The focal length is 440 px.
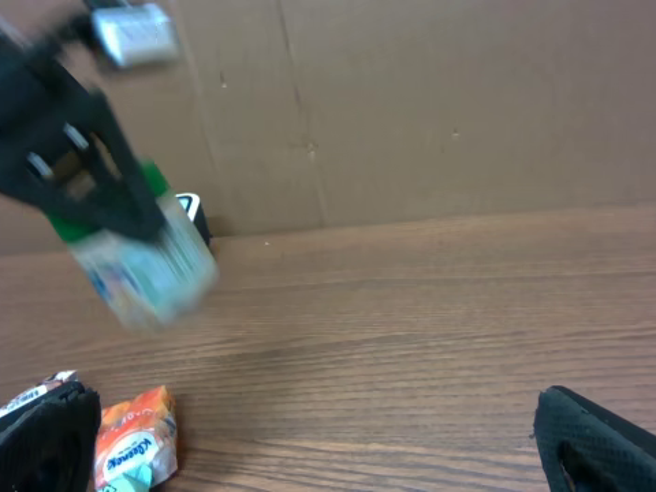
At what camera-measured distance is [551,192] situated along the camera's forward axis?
0.571 m

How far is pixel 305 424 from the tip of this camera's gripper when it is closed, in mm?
255

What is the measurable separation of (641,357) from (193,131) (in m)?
0.581

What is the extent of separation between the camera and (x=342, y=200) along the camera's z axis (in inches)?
25.06

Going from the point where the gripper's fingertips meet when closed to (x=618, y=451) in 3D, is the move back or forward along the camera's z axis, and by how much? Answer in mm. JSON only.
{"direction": "back", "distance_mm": 23}

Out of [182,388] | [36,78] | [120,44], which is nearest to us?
[36,78]

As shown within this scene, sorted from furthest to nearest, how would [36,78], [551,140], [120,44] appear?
[551,140] → [120,44] → [36,78]

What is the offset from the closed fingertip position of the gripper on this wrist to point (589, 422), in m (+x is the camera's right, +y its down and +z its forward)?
(0.048, -0.003, -0.016)

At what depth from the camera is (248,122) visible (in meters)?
0.612

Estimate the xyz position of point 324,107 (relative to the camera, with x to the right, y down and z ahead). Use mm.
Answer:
(-4, -182, 581)

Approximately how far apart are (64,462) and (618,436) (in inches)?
3.82

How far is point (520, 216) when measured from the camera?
57.6 cm

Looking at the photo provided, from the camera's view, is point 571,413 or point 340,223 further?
point 340,223

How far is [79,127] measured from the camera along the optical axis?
20.9cm

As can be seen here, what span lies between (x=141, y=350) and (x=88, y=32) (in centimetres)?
31.4

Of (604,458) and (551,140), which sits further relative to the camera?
(551,140)

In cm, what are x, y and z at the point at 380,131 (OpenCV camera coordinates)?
(6.9, -15.0, 58.1)

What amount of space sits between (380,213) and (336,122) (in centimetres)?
14.2

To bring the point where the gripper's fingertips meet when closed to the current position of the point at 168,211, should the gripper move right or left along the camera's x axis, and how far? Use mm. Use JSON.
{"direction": "left", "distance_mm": 88}

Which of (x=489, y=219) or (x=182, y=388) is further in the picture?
(x=489, y=219)

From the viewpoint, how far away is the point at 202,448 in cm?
32.6

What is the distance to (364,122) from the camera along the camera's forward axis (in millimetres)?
580

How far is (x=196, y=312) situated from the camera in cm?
50.6

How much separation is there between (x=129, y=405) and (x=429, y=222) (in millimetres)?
430

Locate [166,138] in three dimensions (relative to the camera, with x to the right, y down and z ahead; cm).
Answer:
(-23.9, -15.9, 65.1)

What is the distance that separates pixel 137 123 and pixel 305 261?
332 mm

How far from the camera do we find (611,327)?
0.363 m
